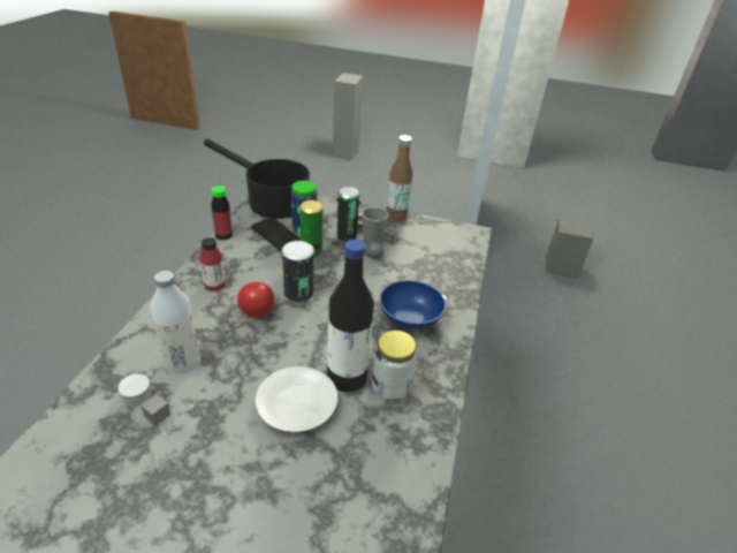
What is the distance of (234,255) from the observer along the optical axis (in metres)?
1.281

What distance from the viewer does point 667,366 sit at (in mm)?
2063

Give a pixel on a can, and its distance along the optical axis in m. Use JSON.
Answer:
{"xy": [348, 213], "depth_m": 1.301}

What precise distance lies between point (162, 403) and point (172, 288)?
0.634ft

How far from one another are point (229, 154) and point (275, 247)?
0.348 m

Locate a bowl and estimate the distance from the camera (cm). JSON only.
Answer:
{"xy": [412, 304], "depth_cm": 117.2}

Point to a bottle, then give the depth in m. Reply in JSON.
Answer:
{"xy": [221, 214], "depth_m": 1.282}

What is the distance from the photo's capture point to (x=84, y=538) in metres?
0.737

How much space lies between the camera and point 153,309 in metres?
0.896

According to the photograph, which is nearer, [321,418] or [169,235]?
[321,418]

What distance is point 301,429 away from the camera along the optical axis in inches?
34.58

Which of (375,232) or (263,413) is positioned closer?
(263,413)

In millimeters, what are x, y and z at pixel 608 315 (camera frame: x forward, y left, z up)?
(2289, -1038, -167)

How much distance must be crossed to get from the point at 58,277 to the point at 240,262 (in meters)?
1.417

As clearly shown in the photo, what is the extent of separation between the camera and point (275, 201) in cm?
138.8

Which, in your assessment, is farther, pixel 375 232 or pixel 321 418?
pixel 375 232

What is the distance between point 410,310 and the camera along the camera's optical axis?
1157 millimetres

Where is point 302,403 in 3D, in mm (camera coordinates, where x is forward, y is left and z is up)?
(939, 117, -226)

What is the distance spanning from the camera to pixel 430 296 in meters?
1.167

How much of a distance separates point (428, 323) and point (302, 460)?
37.5 centimetres
